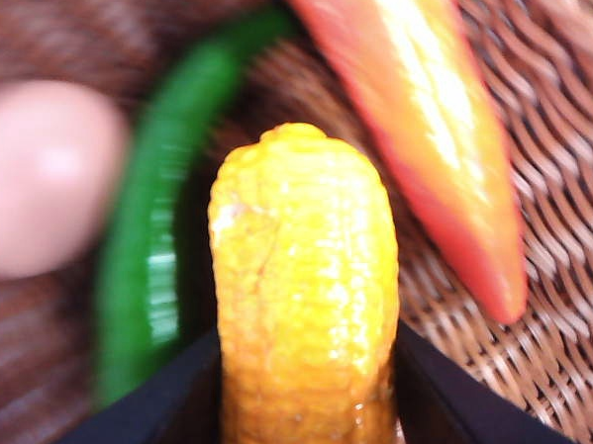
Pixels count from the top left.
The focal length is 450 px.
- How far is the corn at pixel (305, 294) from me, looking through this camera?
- 88 mm.
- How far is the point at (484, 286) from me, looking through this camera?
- 135 mm.
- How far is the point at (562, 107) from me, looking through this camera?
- 120 mm.
